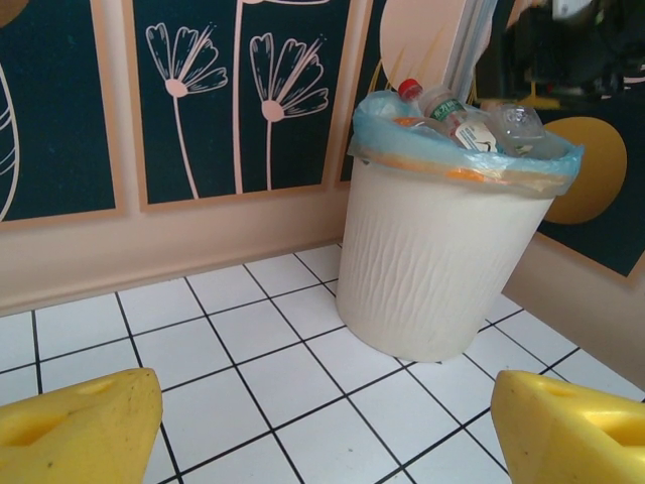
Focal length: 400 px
Of the surface at (x=533, y=174) and the surface at (x=181, y=28), which lies nearer to the camera? -> surface at (x=533, y=174)
Work out how far the surface at (x=528, y=396) is from the camera's viewpoint. Measure in meters. Roughly is fine. -> 0.08
Which is closer to the camera if you compare the surface at (x=548, y=266) and the surface at (x=371, y=148)? -> surface at (x=371, y=148)
Identify whichever of the surface at (x=519, y=51) and the surface at (x=638, y=314) lies farther from the camera. -> surface at (x=638, y=314)
